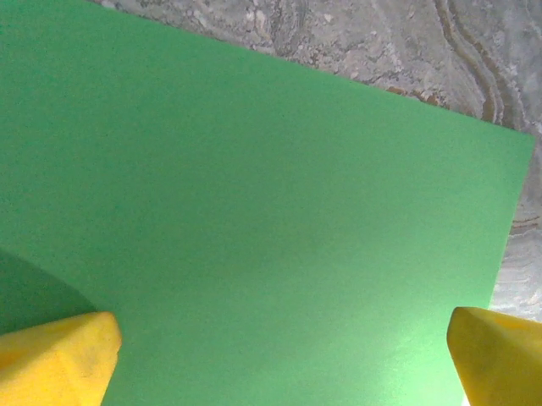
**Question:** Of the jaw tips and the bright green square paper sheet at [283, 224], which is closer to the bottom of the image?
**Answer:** the jaw tips

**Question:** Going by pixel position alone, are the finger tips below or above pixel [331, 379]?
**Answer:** above

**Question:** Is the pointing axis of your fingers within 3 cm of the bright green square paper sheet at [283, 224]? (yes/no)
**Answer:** yes

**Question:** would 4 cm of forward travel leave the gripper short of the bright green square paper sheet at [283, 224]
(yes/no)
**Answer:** no

